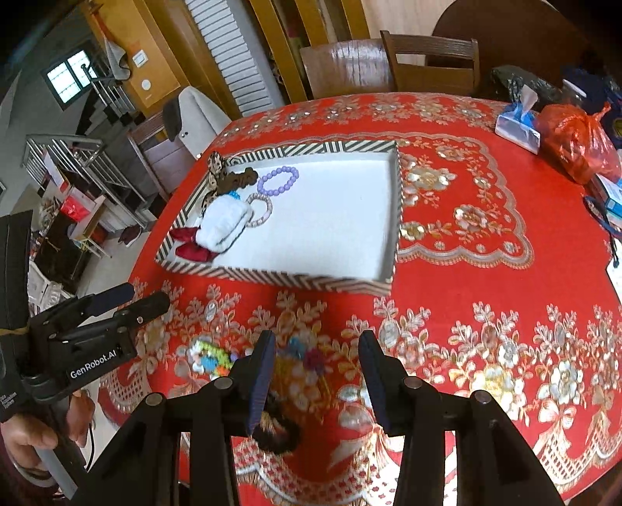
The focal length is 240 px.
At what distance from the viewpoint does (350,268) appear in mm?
251

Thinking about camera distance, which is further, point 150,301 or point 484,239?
point 484,239

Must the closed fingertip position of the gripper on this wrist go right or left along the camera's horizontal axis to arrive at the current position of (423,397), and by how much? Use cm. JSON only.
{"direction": "right", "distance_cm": 3.6}

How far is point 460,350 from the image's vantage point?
18.4 centimetres

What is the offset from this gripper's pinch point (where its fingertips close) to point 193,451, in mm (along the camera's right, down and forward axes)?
(-33, 10, -84)

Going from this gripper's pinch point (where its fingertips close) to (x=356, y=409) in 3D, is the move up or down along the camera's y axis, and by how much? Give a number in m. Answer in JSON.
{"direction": "down", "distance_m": 0.080}

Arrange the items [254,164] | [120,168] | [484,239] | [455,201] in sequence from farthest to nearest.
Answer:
1. [120,168]
2. [254,164]
3. [455,201]
4. [484,239]

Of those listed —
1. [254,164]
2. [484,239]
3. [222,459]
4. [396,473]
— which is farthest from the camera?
[254,164]

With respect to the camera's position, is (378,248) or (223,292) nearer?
(378,248)

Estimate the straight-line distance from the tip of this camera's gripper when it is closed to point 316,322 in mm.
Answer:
107

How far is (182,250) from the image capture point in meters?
0.282

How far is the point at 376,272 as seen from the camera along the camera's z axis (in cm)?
24.1

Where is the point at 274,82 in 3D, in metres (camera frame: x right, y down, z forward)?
(-0.202, -0.995, 0.925)

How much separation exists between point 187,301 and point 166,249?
99mm

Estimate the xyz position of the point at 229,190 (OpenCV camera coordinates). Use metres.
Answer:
(-0.141, -0.143, 0.364)

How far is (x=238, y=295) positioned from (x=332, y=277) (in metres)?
0.125

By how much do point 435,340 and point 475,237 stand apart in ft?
0.442

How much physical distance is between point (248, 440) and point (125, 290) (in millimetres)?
190

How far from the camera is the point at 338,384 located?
0.200m

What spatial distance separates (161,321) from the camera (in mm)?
290

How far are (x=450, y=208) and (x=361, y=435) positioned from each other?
274mm

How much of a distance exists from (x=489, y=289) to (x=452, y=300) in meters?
0.047

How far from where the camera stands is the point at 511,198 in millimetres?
241

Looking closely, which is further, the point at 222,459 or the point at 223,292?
the point at 223,292

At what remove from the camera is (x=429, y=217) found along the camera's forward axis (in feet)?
0.854

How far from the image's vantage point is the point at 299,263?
0.272 m

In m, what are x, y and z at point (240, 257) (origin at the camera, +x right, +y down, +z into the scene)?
(-0.095, -0.024, 0.300)
